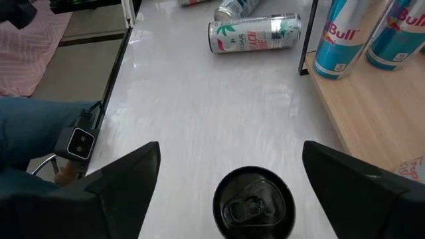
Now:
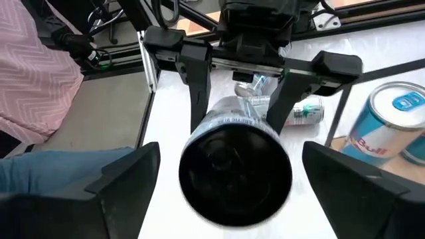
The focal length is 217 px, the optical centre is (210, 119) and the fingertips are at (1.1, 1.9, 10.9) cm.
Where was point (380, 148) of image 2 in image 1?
[350, 29]
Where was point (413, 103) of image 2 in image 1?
out of view
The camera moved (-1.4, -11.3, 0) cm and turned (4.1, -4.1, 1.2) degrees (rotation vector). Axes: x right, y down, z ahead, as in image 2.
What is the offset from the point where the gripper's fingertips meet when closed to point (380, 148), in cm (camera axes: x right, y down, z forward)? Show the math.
In image 1: (350, 29)
Lens distortion: small
Without the rotation = (350, 29) rotated by (-4.1, 4.1, -1.2) degrees = (367, 40)
Shift in y = 40 - 148 = -108 px
Pixels from centre = 40 - 119 = -79 px
Depth = (focal length × move down - pixels from centre × move ahead) / shift = (217 × (-11.3) - (-79) × 0) / (-108) = (-2452.1 - 0) / (-108) = -2452.1 / (-108) = 22.7 cm
Right of the camera ≈ 18.0 cm
Down from the camera ≈ 3.1 cm
Offset = (right, down, depth) - fingertips = (18.0, 3.1, 22.7) - (1.1, 1.9, 10.9) = (16.9, 1.2, 11.8) cm
Between the fingers? no
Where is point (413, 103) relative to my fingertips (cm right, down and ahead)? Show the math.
In image 1: out of view, so can't triangulate
Depth by eye ≈ 19.4 cm
Right of the camera ≈ 18.3 cm
Down from the camera ≈ -1.4 cm
Offset = (right, down, depth) - fingertips = (18.3, -1.4, 19.4) - (1.1, 1.9, 10.9) = (17.2, -3.3, 8.5) cm
Between the fingers? no
